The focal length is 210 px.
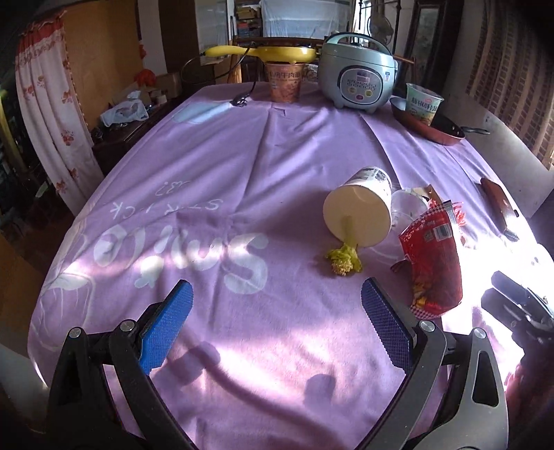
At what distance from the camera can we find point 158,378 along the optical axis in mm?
127

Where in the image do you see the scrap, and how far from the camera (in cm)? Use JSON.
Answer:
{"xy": [343, 261], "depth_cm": 19.3}

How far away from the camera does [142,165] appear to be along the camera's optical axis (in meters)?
0.32

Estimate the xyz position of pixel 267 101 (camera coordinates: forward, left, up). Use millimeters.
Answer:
(510, 27, 324)

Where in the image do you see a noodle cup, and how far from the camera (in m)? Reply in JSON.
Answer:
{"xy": [284, 83], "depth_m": 0.460}

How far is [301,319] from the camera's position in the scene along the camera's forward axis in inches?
6.76

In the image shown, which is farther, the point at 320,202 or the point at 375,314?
the point at 320,202

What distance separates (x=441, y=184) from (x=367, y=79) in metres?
0.29

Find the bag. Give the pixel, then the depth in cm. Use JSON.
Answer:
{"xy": [433, 263], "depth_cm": 16.1}

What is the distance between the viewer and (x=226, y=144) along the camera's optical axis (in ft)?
1.17

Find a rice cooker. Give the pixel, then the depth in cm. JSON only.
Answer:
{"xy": [357, 83], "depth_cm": 40.1}

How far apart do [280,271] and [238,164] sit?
18.6 centimetres

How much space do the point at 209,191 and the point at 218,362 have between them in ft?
0.68

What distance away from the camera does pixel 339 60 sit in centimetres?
38.5

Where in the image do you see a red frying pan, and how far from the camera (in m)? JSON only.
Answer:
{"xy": [429, 128], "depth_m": 0.388}

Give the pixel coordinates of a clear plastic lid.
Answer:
[405,208]

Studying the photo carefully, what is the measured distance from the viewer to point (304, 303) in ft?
0.60

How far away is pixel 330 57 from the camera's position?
396 mm

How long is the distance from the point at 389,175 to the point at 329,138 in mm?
132

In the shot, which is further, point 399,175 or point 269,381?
point 399,175

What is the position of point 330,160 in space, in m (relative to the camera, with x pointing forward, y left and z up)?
(0.323, -0.083, 0.096)

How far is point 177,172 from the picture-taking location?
0.30 meters
